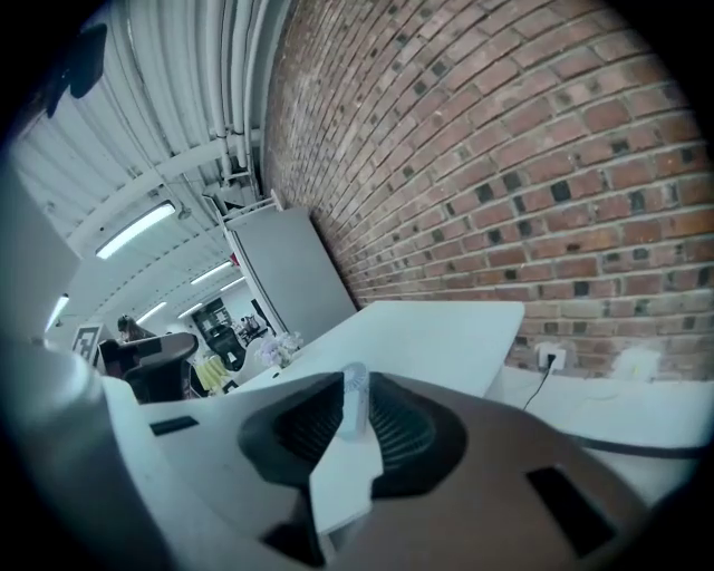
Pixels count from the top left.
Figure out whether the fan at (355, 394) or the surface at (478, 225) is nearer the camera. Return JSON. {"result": "fan at (355, 394)"}
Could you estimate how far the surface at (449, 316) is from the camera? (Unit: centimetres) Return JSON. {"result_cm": 38.1}
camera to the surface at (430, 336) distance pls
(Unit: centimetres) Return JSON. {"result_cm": 35.0}
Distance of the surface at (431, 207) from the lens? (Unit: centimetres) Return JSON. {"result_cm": 49.0}
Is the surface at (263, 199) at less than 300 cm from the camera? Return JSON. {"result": true}
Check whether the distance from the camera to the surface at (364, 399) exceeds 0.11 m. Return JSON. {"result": true}
